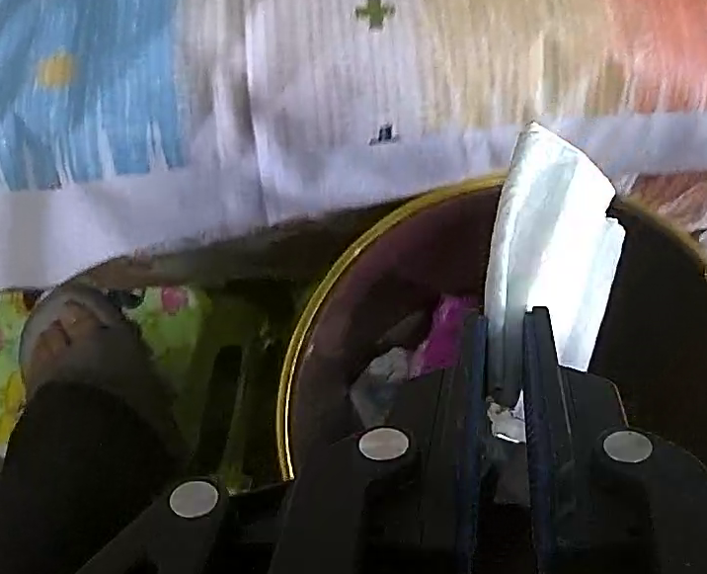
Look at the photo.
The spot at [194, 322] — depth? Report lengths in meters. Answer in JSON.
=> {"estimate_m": 0.55}
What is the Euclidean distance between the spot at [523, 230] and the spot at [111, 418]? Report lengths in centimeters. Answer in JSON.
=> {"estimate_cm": 37}
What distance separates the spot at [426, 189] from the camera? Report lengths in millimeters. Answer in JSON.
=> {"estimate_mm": 282}
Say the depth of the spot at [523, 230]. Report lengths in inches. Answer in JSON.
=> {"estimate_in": 5}
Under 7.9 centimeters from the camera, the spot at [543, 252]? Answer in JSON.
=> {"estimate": false}
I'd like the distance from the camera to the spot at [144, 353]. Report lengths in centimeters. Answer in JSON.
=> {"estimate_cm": 52}
